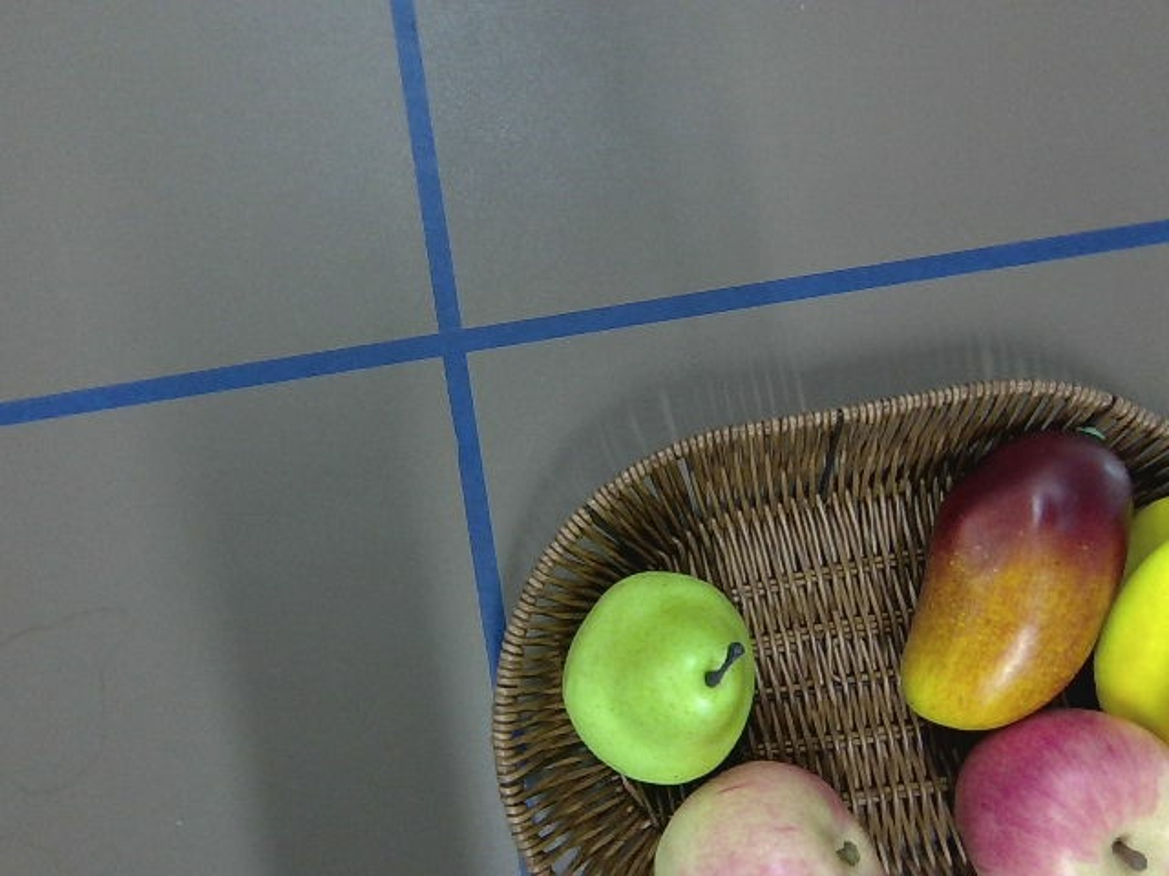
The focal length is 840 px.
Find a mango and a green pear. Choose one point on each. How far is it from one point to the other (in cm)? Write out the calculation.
Mango: at (1029, 537), depth ≈ 30.0 cm
Green pear: at (660, 665), depth ≈ 27.8 cm
Offset in the image plane ≈ 13.9 cm
Depth offset = 30.0 - 27.8 = 2.2 cm
Total distance = √(offset in the image plane² + depth offset²) = √(13.9² + 2.2²) = 14.1 cm
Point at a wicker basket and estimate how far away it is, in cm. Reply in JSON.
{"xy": [800, 511], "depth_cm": 35.5}
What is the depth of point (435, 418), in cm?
36.4
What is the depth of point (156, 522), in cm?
36.2
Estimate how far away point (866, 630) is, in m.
0.35
